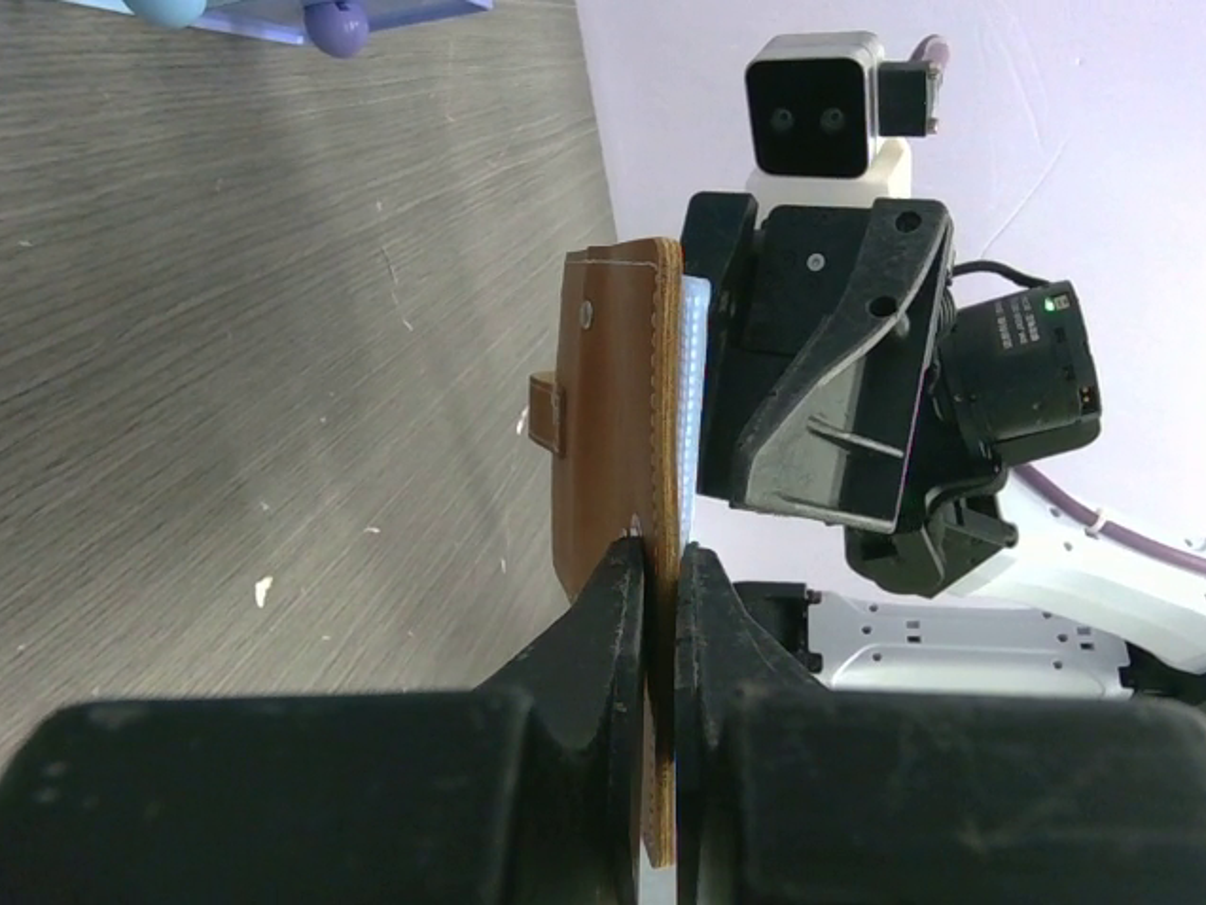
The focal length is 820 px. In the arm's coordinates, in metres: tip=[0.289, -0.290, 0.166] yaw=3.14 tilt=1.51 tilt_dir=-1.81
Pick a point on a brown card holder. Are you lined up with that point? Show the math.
Brown card holder: pixel (601, 417)
Going straight down, the gripper lands at: (5, 612)
Offset right in the picture ≈ -0.013 m, ignoring height (the point only appears right of the landing spot because of the viewpoint)
Offset up in the picture ≈ 0.023 m
Picture right, in the arm's axes = (cos(yaw), sin(yaw)) = (cos(3.14), sin(3.14)) = (-1.000, 0.002)
Picture up, in the arm's axes = (-sin(yaw), cos(yaw)) = (-0.002, -1.000)
Move = offset right × picture right + offset up × picture up = -0.013 × (-1.000, 0.002) + 0.023 × (-0.002, -1.000) = (0.013, -0.023) m
Target = tip + move = (0.289, -0.290) + (0.013, -0.023) = (0.302, -0.313) m
Distance to move = √(0.013² + (-0.023)²) = 0.026 m
Lined up (within 0.02 m)? 0.026 ≥ 0.02, so no
